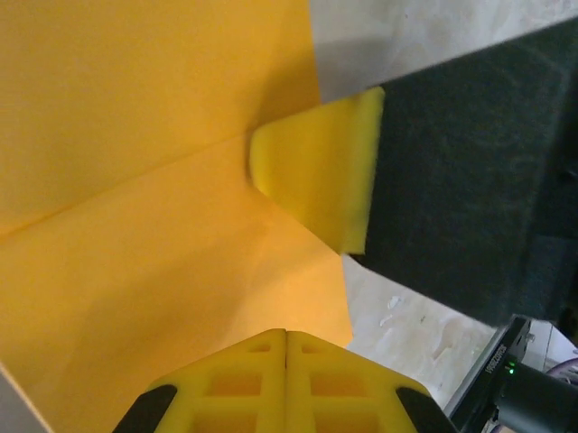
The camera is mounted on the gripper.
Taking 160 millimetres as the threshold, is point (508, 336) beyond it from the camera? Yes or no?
Yes.

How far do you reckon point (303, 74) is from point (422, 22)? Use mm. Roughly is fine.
Roughly 71 millimetres.

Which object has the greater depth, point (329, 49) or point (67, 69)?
Point (329, 49).

